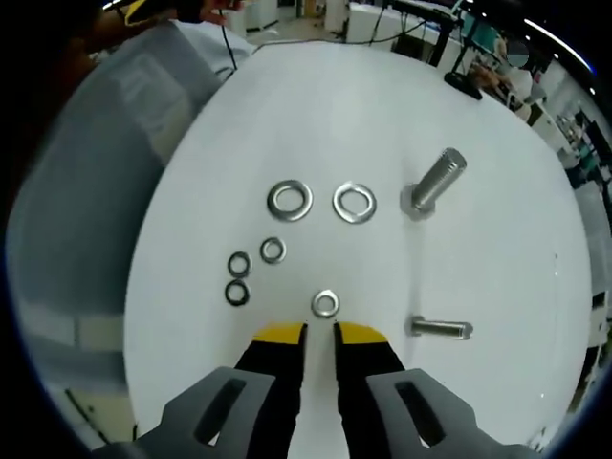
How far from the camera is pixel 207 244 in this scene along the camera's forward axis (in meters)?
0.145

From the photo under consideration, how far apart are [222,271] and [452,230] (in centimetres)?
19.6

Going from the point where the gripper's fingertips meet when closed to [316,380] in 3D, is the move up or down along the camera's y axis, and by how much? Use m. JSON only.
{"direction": "down", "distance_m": 0.037}

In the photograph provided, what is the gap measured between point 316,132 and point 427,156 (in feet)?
0.397

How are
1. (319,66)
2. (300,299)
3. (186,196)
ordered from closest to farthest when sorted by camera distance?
(300,299)
(186,196)
(319,66)

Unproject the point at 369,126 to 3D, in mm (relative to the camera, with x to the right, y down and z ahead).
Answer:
(62, -117, 192)

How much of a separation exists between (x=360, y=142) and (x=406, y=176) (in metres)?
0.056

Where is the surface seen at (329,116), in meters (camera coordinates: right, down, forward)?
(0.019, -0.130, 0.196)

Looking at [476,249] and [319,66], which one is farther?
[319,66]

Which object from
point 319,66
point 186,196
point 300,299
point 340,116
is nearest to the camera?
point 300,299

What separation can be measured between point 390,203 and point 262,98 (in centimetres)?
20.0

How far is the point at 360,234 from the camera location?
0.490ft

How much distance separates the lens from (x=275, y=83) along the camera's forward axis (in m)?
0.225

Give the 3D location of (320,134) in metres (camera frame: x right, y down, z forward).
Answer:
(0.009, -0.100, 0.185)

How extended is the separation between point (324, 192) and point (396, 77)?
0.285m

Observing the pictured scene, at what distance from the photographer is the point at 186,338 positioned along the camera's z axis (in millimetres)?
119

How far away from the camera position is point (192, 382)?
4.15 inches

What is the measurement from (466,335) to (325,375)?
0.093 metres

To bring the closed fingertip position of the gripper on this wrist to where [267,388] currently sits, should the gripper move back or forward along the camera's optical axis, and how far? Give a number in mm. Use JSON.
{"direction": "back", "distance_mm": 71}

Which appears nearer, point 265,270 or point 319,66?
point 265,270

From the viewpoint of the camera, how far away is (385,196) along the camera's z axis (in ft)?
0.530

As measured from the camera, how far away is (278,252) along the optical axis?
144 mm

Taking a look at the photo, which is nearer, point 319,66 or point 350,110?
point 350,110

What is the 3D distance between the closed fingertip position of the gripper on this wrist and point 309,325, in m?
0.006

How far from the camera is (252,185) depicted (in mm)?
163

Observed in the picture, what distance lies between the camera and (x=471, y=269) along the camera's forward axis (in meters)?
0.140

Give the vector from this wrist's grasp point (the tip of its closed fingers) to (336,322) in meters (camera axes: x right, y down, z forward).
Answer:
(0.012, -0.003, 0.001)
